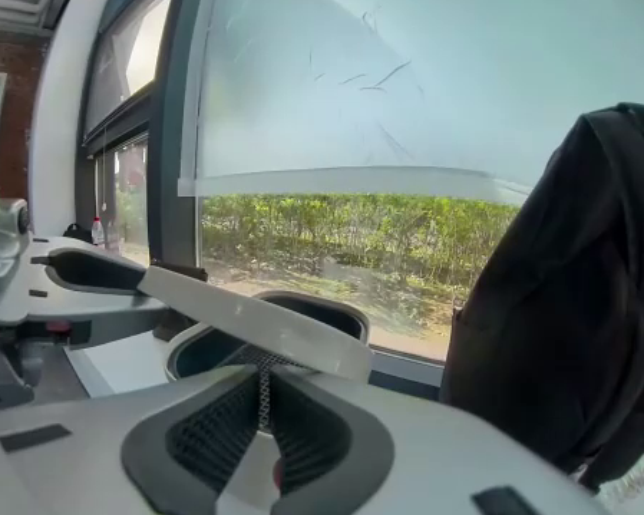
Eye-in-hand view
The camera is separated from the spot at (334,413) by 0.064 meters.
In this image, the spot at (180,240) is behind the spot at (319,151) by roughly 0.086 meters.
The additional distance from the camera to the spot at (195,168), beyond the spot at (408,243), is 0.085 meters.
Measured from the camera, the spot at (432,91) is 0.334 meters away.
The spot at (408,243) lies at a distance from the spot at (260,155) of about 0.366 meters.
